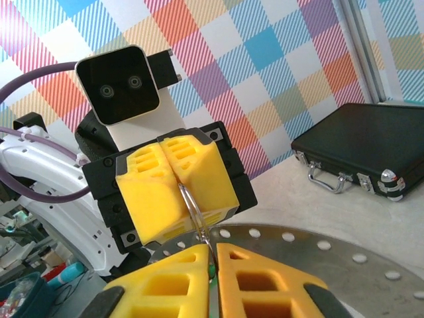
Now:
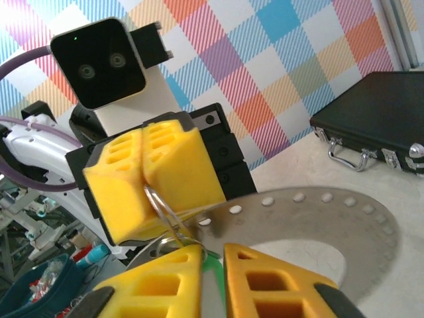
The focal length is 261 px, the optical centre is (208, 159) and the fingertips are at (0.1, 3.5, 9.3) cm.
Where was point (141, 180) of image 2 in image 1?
[177, 184]
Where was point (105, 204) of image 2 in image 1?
[137, 207]
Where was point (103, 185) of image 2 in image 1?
[138, 190]
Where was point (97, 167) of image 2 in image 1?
[129, 175]
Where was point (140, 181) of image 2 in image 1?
[177, 185]
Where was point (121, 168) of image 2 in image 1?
[156, 175]
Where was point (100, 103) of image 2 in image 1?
[116, 119]
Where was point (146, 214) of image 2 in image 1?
[182, 213]
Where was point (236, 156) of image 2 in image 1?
[237, 168]
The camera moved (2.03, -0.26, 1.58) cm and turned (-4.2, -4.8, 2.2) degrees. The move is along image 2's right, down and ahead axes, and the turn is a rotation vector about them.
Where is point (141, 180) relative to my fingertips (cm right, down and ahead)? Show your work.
Match in image 1: (177, 184)
Lens distortion: small
With the camera's turn undone = (177, 184) rotated by (4.2, 4.8, -2.2) degrees = (200, 165)
Disparity in x = 200 - 141 = 59 px
Pixels from centre = 200 - 208 = -8 px
Depth = (focal length * move right - pixels from centre * move ahead) / disparity = (261 * 2.03 - (-8) * 1.58) / 59 = (529.83 - (-12.64)) / 59 = 542.47 / 59 = 9.2 cm
Right of the camera = (x - centre x) * depth / focal length = (141 - 208) * 9.2 / 261 = -2.4 cm
Down from the camera = (y - centre y) * depth / focal length = (180 - 159) * 9.2 / 261 = 0.7 cm
Offset = (right, down, depth) - fingertips = (-2.4, 0.7, 9.2) - (0.1, 3.5, 9.3) = (-2.5, -2.8, -0.1) cm
Would closing now pinch that exact spot? no
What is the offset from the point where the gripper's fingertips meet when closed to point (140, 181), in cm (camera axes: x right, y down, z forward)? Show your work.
Match in image 1: (177, 185)
Lens distortion: small
With the camera's turn undone = (177, 185) rotated by (4.2, 4.8, -2.2) degrees = (200, 166)
Disparity in x = 200 - 140 = 60 px
Pixels from centre = 200 - 208 = -8 px
Depth = (focal length * move right - pixels from centre * move ahead) / disparity = (261 * 2.03 - (-8) * 1.58) / 60 = (529.83 - (-12.64)) / 60 = 542.47 / 60 = 9.0 cm
Right of the camera = (x - centre x) * depth / focal length = (140 - 208) * 9.0 / 261 = -2.3 cm
Down from the camera = (y - centre y) * depth / focal length = (181 - 159) * 9.0 / 261 = 0.8 cm
Offset = (right, down, depth) - fingertips = (-2.3, 0.8, 9.0) - (0.1, 3.5, 9.3) = (-2.4, -2.7, -0.3) cm
Would closing now pinch that exact spot? no
